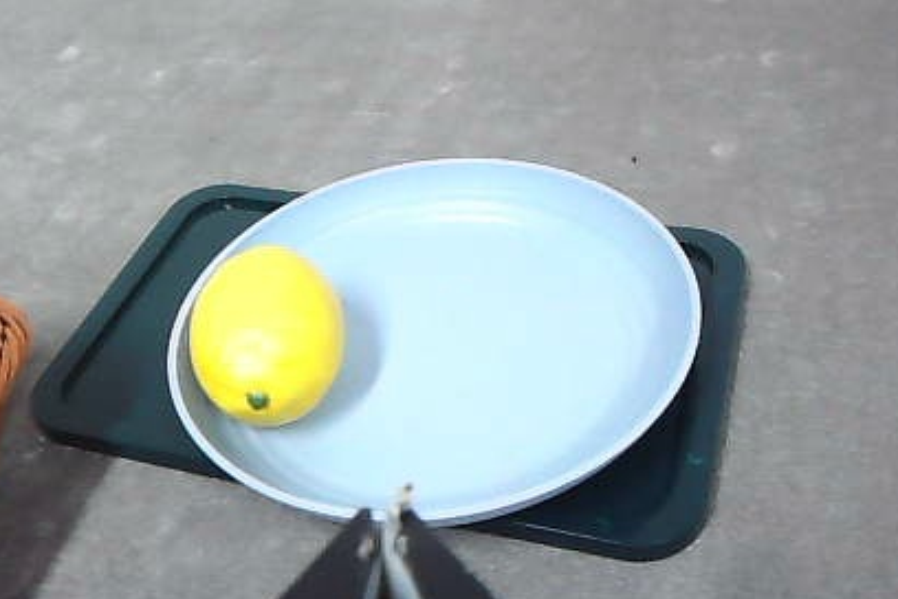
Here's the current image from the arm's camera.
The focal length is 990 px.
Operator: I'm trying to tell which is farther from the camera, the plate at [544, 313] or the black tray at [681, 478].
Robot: plate
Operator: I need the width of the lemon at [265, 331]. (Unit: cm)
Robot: 5.9
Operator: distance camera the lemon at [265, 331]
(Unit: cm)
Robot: 34.1
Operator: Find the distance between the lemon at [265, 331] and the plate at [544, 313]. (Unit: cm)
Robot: 11.6
